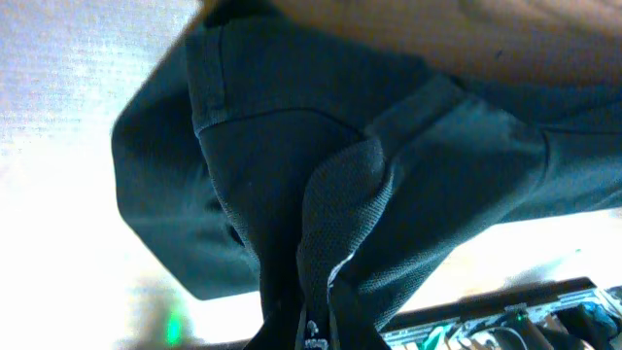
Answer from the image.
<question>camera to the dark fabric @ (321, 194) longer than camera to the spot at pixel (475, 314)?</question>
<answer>No.</answer>
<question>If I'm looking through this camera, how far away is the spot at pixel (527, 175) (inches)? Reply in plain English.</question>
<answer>It's about 10.0 in away.</answer>
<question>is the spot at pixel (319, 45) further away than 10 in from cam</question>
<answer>No.</answer>
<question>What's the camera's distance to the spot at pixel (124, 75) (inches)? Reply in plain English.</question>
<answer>That's 6.5 in.</answer>
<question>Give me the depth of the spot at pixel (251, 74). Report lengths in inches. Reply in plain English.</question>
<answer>The depth is 6.5 in.</answer>
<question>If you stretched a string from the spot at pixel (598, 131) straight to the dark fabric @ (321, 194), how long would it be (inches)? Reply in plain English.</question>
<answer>I'd say 12.1 in.</answer>
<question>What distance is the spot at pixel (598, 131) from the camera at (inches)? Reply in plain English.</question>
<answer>11.1 in.</answer>
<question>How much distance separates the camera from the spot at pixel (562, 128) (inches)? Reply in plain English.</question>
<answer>I'd say 10.5 in.</answer>
